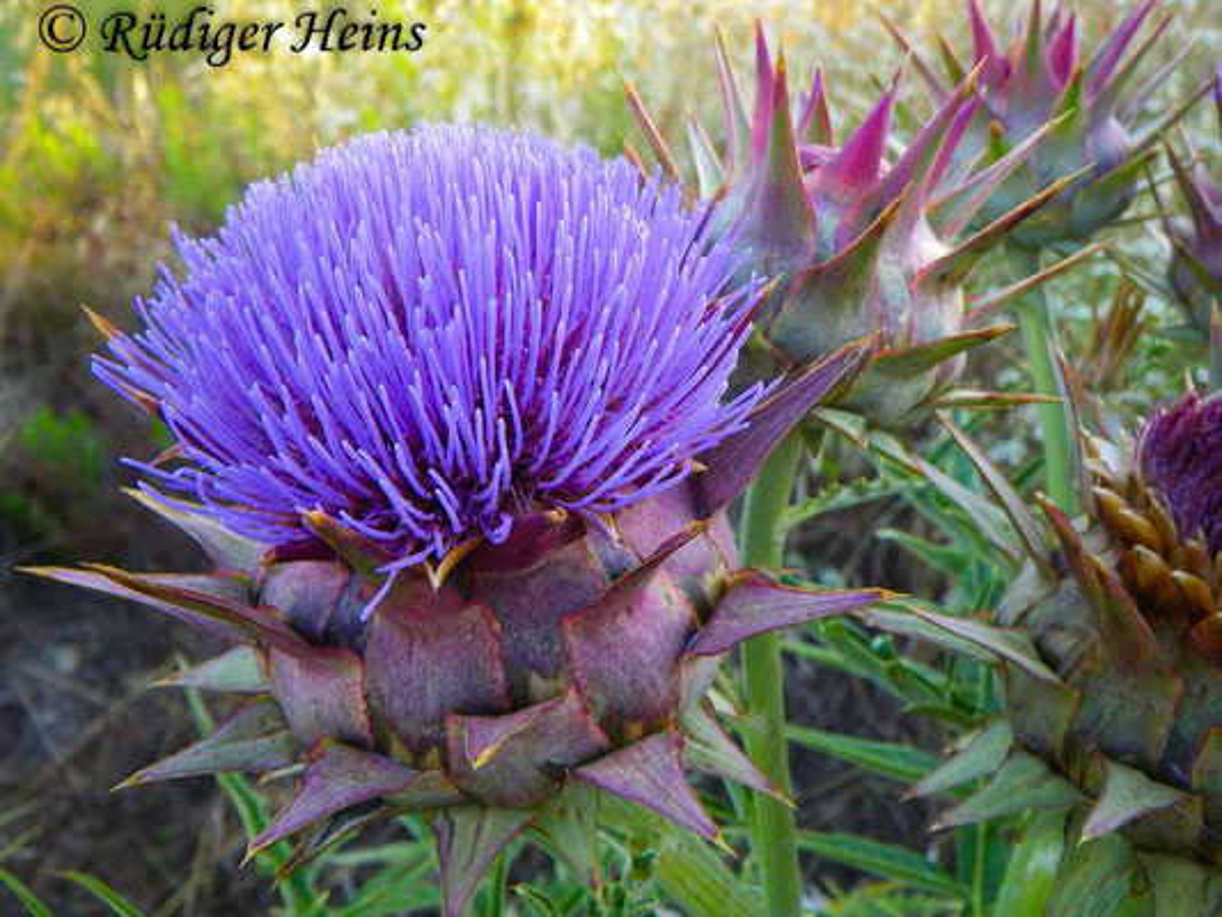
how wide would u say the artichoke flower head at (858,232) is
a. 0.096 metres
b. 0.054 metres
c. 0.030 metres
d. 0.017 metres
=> b
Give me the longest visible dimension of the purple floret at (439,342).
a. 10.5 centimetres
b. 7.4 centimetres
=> b
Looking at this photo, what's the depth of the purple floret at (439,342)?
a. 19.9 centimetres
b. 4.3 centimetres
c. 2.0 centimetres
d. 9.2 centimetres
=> a
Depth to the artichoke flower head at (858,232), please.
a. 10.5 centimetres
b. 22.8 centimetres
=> b
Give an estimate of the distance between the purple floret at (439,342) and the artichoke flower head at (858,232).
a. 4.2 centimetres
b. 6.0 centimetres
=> b
